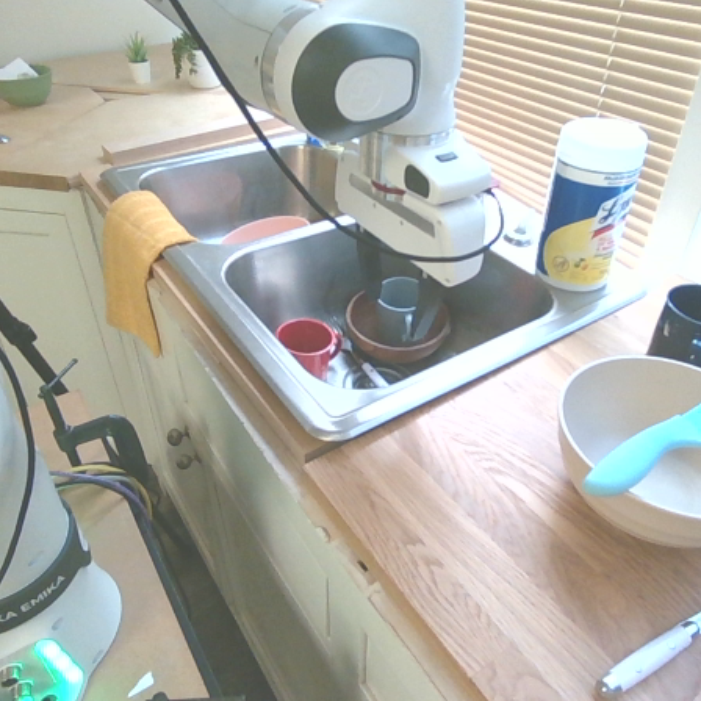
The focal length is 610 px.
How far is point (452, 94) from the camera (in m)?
0.520
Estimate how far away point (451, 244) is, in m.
0.527
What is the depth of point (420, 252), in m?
0.576
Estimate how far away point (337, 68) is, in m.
0.428
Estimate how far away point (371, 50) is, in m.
0.431
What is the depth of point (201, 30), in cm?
48.4
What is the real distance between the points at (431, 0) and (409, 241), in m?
0.207
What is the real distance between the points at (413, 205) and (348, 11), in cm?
18.1
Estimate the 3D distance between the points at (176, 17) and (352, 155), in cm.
21.5
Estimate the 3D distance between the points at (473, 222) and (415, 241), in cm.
6.6
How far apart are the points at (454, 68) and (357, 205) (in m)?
0.185
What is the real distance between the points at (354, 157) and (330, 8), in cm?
18.9
